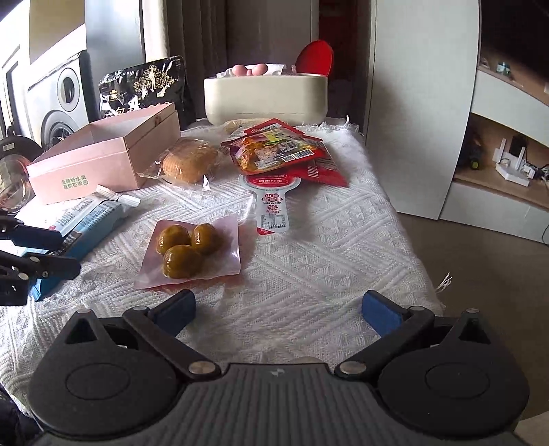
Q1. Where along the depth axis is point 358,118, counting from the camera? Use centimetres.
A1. Estimated at 97.8 cm.

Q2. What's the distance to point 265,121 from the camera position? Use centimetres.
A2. Depth: 41.6 cm.

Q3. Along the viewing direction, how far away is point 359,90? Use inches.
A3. 36.6 in from the camera.

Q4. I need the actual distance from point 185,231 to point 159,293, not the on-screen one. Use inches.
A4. Estimated: 2.1 in.

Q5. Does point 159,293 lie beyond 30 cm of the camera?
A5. No.

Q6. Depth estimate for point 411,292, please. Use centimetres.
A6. Depth: 15.4 cm.

